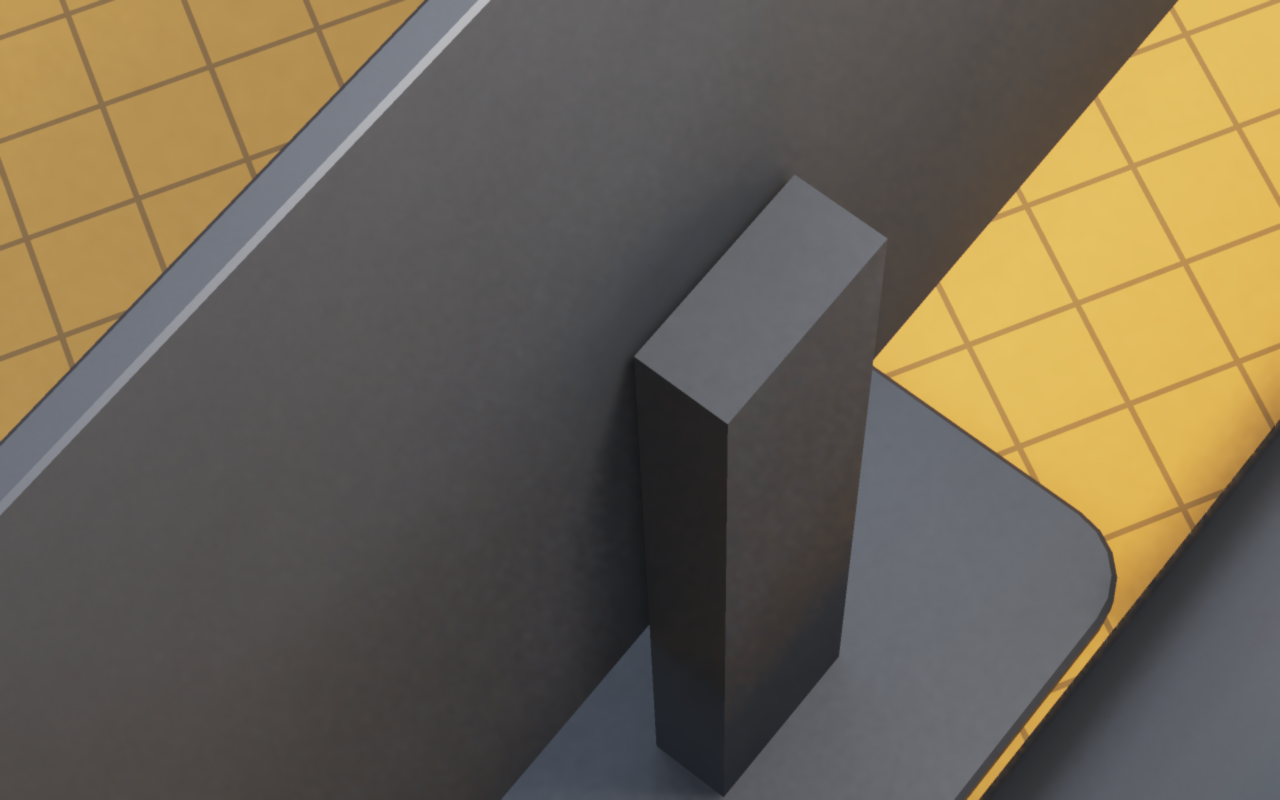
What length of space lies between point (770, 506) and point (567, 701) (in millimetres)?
97

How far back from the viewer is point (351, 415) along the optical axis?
1.702ft

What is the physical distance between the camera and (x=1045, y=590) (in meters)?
0.89

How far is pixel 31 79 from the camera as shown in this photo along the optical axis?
983mm

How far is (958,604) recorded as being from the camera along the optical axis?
89.0 cm

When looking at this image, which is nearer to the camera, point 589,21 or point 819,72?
point 589,21

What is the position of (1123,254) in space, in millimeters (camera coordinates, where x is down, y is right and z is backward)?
(-46, 153, -948)

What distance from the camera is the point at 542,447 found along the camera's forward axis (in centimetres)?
61.9

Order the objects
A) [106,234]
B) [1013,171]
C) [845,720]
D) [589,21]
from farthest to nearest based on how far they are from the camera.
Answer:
[106,234], [845,720], [1013,171], [589,21]

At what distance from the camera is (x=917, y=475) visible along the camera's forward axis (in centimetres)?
90.8

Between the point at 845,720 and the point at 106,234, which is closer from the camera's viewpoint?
the point at 845,720

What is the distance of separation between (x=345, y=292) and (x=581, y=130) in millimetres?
65

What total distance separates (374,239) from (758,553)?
0.25 m

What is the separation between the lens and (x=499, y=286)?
54.1 cm

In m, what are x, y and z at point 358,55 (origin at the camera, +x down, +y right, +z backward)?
(-0.113, -0.092, -0.984)

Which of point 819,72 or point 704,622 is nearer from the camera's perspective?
point 819,72

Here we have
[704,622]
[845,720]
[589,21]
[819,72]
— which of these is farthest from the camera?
[845,720]

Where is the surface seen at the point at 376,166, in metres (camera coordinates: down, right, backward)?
(-0.036, -0.041, -0.464)

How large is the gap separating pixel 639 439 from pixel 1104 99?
0.35 m

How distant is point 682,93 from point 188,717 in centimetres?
14.7

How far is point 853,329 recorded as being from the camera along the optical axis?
26.03 inches

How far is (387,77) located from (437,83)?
0.037 ft

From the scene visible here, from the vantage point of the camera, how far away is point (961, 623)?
0.89 m
